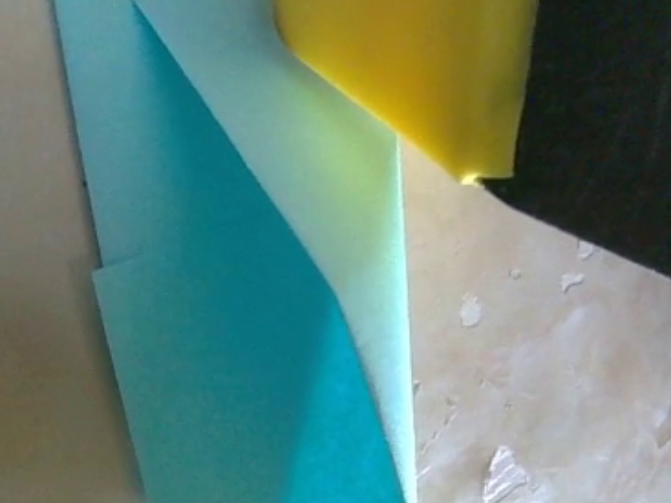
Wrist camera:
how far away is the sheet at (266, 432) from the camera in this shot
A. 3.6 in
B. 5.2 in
A.
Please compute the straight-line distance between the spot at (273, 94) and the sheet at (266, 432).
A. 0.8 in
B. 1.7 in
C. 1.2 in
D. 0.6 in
B.
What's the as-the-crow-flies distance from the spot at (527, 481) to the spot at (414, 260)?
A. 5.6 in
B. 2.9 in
B.
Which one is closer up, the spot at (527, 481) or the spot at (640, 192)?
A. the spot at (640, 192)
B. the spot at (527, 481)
A.
